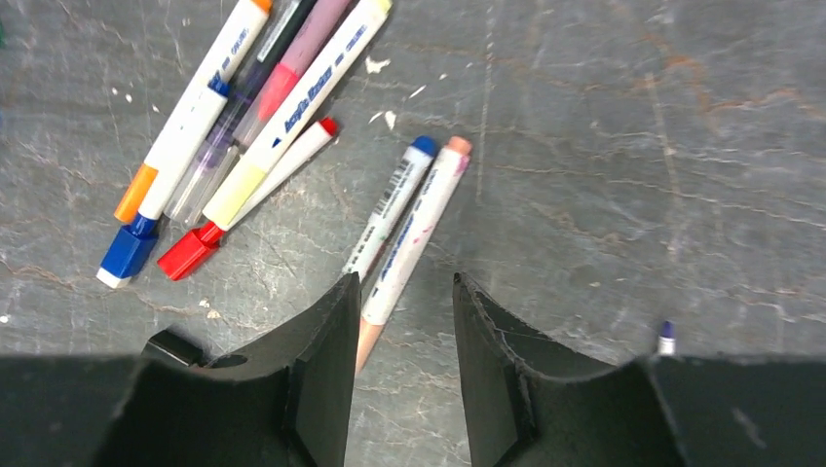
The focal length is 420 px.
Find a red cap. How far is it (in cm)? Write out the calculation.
Pixel: (191, 251)
Opposite edges: (181, 238), (203, 262)
Size in the image = √((203 - 181)² + (262 - 238)²) = 33 px
Physical size ≈ 1.5 cm
Depth = focal length × physical size / size in the image = 420 × 1.5 / 33 = 19.1 cm
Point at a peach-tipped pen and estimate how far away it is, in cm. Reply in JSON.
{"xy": [414, 233], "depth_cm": 19.1}
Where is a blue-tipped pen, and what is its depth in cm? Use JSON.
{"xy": [391, 209], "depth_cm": 18.9}
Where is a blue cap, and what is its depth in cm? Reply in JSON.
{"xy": [126, 251], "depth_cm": 19.4}
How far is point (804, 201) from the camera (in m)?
0.188
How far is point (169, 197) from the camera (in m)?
0.193
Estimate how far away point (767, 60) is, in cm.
18.3
